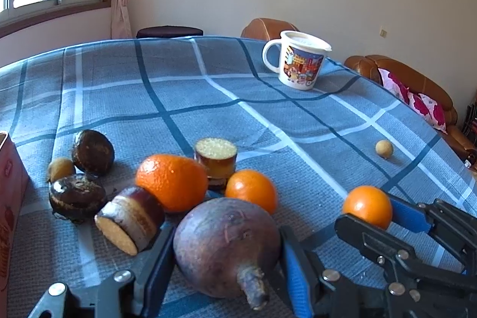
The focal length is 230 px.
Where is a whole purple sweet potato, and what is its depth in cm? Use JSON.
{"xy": [226, 243], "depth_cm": 8.8}
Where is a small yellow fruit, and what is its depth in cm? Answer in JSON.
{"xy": [384, 147], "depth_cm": 26.7}
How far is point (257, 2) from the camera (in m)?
1.902
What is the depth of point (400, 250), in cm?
9.2
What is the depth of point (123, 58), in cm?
32.3
